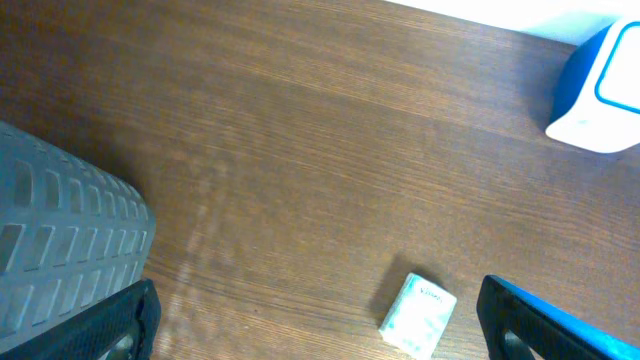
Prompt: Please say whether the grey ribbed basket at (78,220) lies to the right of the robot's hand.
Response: no

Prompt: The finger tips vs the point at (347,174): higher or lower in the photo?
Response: lower

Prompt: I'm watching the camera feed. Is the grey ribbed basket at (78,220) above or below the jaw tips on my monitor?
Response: above

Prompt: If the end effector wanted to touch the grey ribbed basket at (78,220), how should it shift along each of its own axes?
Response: left: 0.169 m, down: 0.051 m and forward: 0.118 m

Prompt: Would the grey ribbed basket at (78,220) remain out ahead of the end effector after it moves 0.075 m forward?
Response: yes

